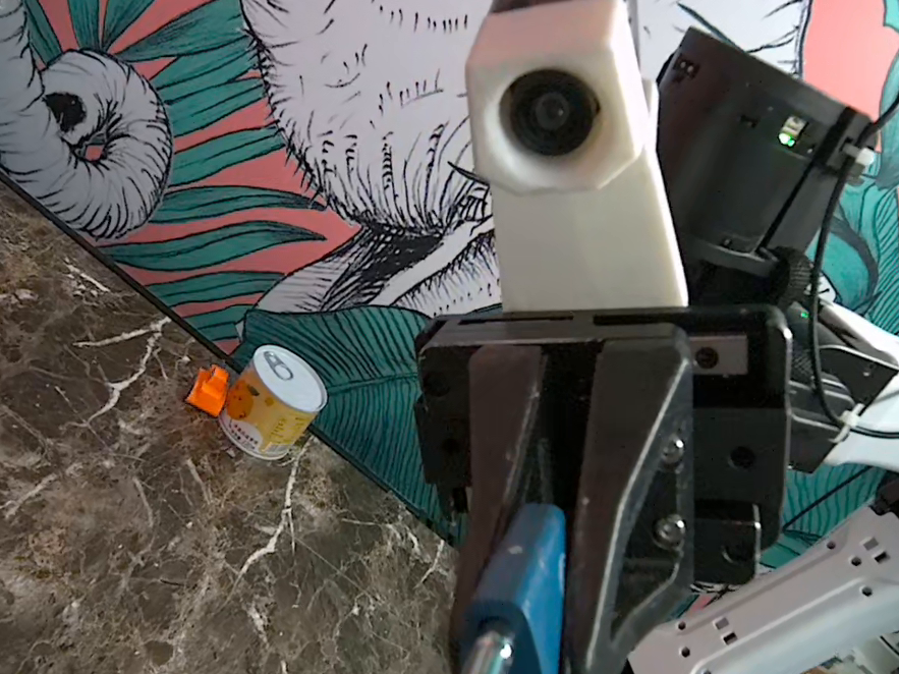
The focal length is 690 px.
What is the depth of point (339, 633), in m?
0.533
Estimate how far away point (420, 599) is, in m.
0.626
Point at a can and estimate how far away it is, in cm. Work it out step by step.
Location: (272, 403)
Edge pixels: (242, 451), (300, 358)
Size in pixels = √((300 - 242)² + (451 - 358)²) = 110 px
True size ≈ 9.4 cm
Distance from the camera = focal length · true size / size in pixels = 690 · 9.4 / 110 = 59.0 cm
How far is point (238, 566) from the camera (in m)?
0.512
